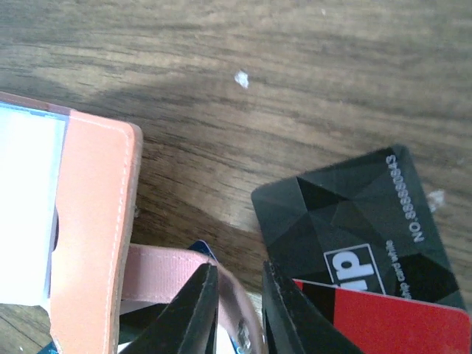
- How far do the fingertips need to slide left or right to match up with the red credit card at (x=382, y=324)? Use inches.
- right by 1.8 inches
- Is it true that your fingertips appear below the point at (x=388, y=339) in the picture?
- no
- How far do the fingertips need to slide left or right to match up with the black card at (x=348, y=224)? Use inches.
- right by 1.4 inches
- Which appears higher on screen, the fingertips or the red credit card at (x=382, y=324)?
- the fingertips
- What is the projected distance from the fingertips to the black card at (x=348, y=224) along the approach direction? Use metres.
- 0.008 metres
